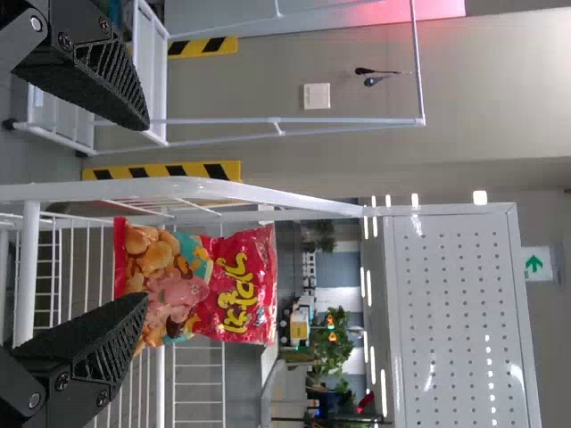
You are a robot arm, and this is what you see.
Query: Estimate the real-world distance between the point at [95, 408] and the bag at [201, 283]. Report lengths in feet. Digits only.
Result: 1.0
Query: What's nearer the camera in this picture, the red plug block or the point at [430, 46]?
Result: Not in the image
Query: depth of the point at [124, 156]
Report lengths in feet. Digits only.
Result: 5.6
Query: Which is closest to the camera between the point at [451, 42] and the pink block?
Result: Pink block not visible
